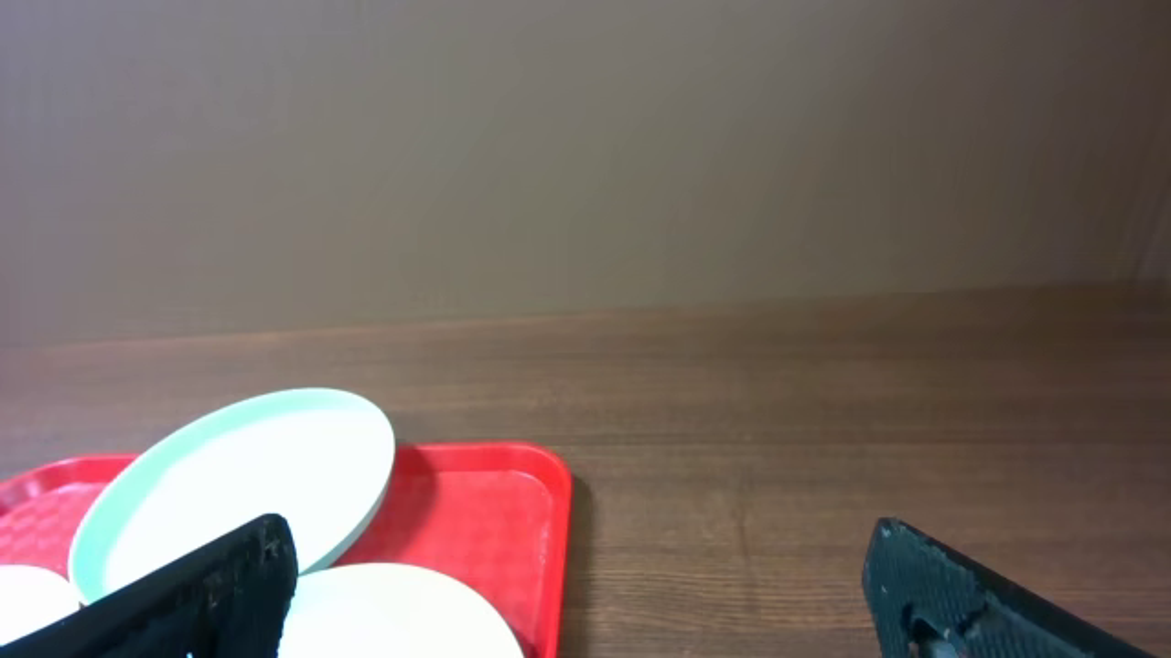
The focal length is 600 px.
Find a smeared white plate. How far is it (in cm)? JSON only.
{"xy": [286, 456], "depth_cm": 41.5}
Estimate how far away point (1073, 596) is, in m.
0.28
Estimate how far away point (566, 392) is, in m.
0.49
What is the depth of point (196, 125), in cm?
55.8
